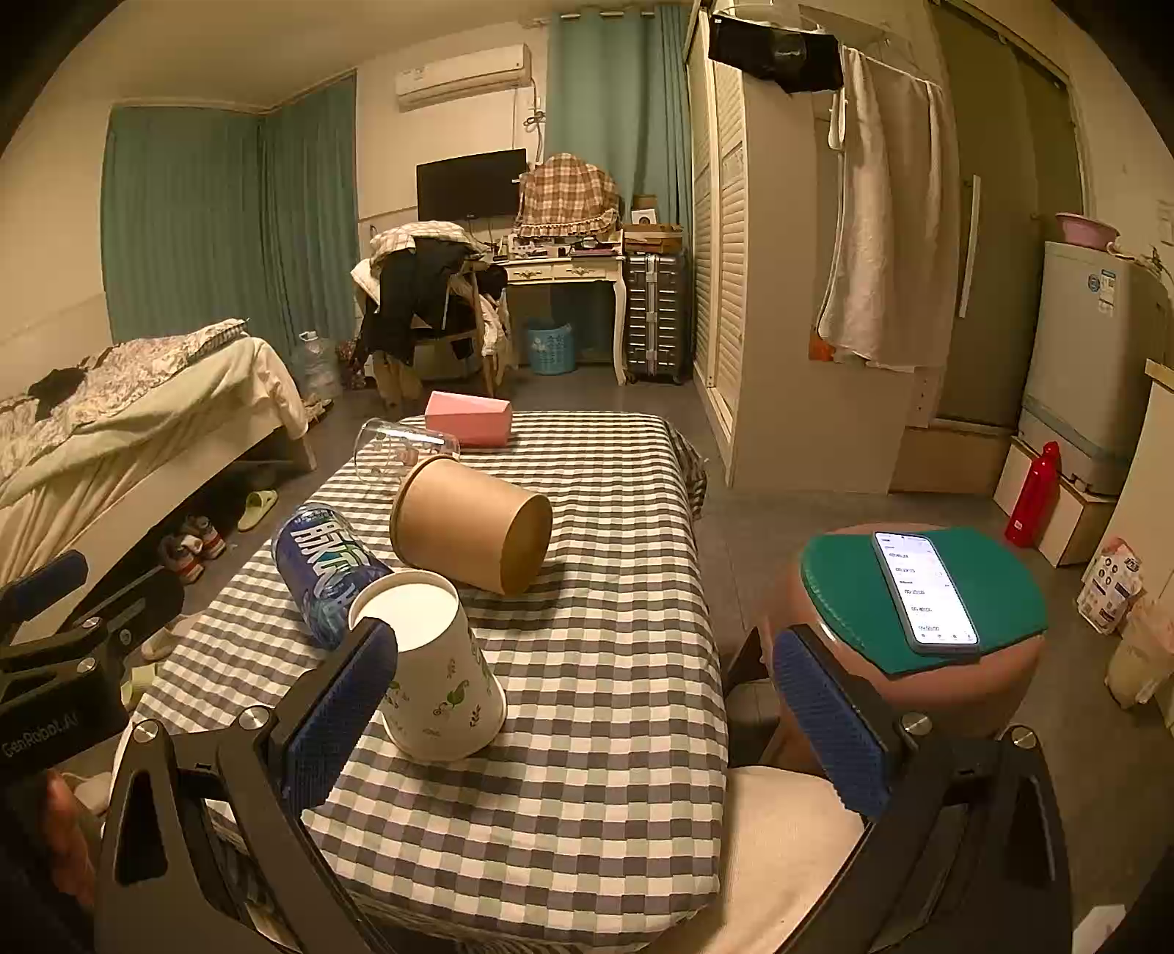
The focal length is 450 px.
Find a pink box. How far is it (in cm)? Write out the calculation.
Pixel: (469, 417)
Edges: (464, 446), (471, 396)
Span in the image = sqrt((471 - 464)^2 + (446 - 396)^2) = 50 px
Real span ≈ 5.9 cm
Depth = focal length * real span / span in the image = 450 * 5.9 / 50 = 53.1 cm
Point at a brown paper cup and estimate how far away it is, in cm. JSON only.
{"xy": [469, 519], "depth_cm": 27.4}
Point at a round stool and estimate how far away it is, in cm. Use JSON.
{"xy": [954, 682], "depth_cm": 24.8}
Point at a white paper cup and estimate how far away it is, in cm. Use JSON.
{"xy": [434, 662], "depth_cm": 17.1}
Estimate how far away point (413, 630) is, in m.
0.17
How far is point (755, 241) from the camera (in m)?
1.02
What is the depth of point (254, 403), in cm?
125.6
